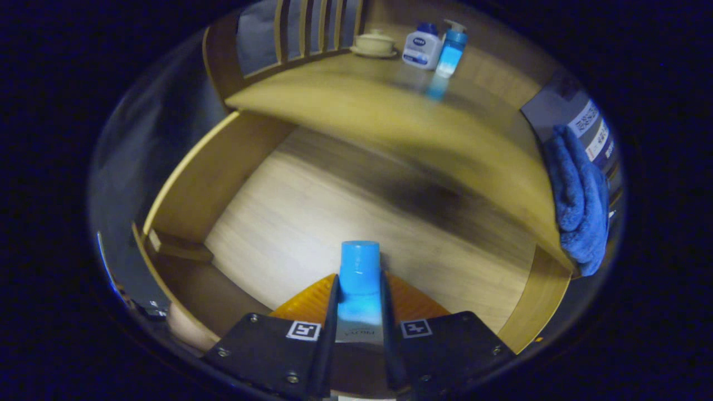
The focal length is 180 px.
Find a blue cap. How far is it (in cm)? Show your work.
Location: (360, 272)
Opposite edges: (340, 268), (380, 268)
Size in the image = 380 - 340 = 40 px
Real size ~ 3.3 cm
Depth = focal length * real size / size in the image = 180 * 3.3 / 40 = 14.8 cm
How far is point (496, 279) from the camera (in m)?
0.185
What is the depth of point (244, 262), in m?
0.186
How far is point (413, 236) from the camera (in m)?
0.206
